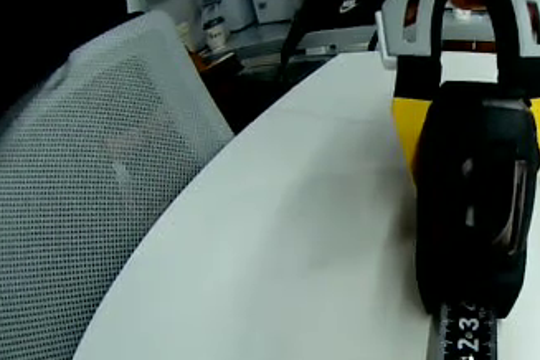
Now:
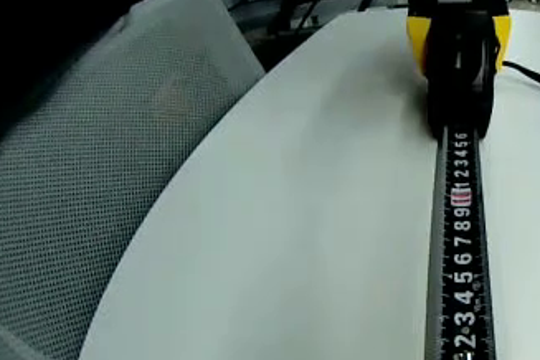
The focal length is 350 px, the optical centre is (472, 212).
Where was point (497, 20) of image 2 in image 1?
[537, 105]
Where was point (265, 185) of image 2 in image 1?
[195, 353]
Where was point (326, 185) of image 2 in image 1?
out of view
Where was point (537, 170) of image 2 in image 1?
out of view
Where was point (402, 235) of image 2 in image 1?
out of view
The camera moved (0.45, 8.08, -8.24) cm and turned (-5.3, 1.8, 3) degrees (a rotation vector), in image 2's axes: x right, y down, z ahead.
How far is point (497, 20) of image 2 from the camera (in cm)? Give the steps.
In image 1: (537, 105)
Lens distortion: too large to triangulate
Estimated depth ≈ 25.1 cm
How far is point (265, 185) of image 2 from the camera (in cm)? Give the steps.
In image 1: (195, 353)
Lens distortion: too large to triangulate
Estimated depth ≈ 20.2 cm
